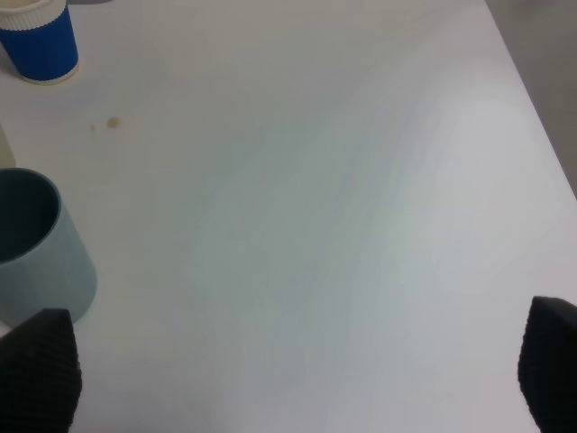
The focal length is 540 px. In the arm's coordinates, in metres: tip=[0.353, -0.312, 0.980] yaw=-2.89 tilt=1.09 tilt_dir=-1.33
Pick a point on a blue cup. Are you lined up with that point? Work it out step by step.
Blue cup: at (37, 35)
Spot straight below the gripper: below the image
Gap right in the image ≈ -0.210 m
Gap up in the image ≈ 0.364 m
Image right, in the arm's axes = (cos(yaw), sin(yaw)) = (cos(-2.89), sin(-2.89)) = (-0.969, -0.249)
Image up, in the arm's axes = (-sin(yaw), cos(yaw)) = (0.249, -0.969)
Move = gap right × image right + gap up × image up = -0.210 × (-0.969, -0.249) + 0.364 × (0.249, -0.969) = (0.294, -0.300) m
Goal = tip + move = (0.353, -0.312) + (0.294, -0.300) = (0.647, -0.612) m
Length of the move = √(0.294² + (-0.300)²) = 0.420 m
Lined up (within 0.02 m)? 0.420 ≥ 0.02, so no
